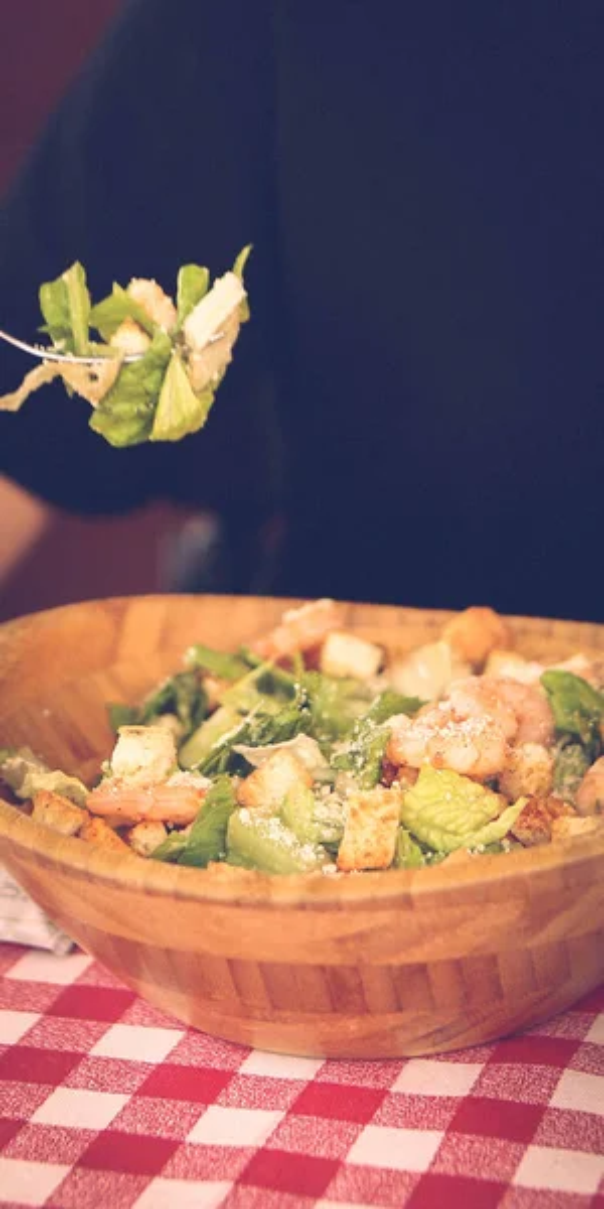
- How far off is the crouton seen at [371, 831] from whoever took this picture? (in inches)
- 30.9 inches
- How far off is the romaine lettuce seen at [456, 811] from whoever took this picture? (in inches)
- 31.8 inches
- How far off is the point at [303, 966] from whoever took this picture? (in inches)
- 29.7 inches
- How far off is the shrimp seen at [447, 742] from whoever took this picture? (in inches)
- 32.9 inches
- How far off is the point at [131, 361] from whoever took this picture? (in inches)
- 35.1 inches
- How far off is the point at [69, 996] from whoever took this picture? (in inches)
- 34.4 inches
